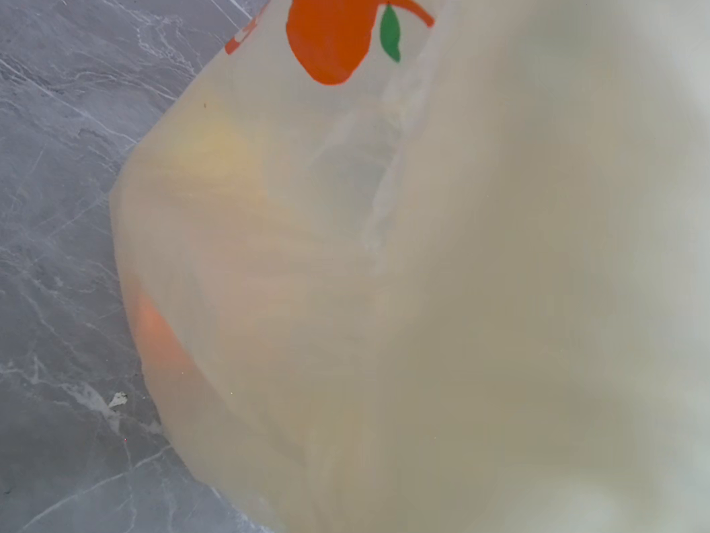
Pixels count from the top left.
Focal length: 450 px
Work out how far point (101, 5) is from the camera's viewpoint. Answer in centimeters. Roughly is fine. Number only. 28
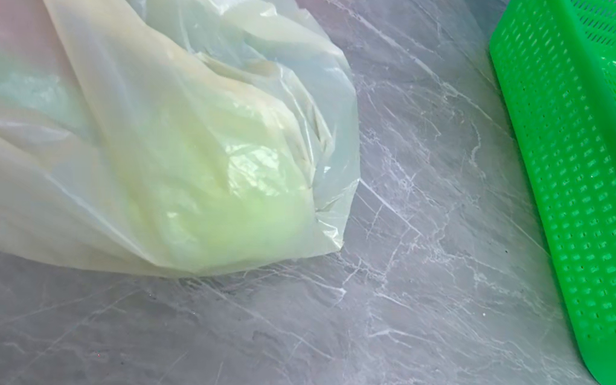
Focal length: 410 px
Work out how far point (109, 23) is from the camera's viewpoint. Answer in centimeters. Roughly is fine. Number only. 14
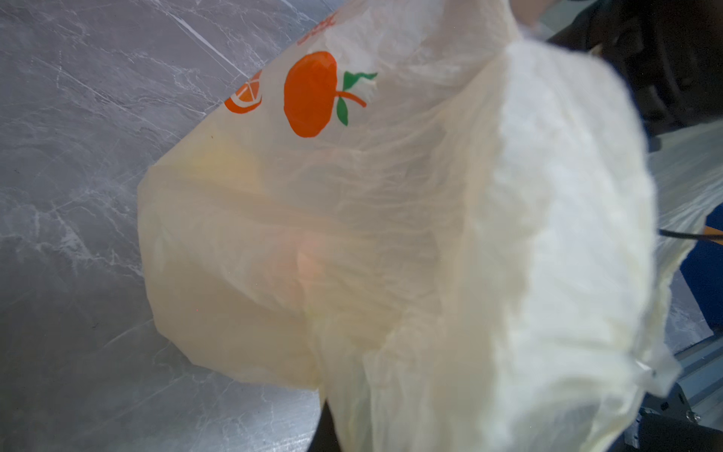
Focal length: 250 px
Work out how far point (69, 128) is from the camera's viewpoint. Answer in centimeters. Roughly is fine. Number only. 23
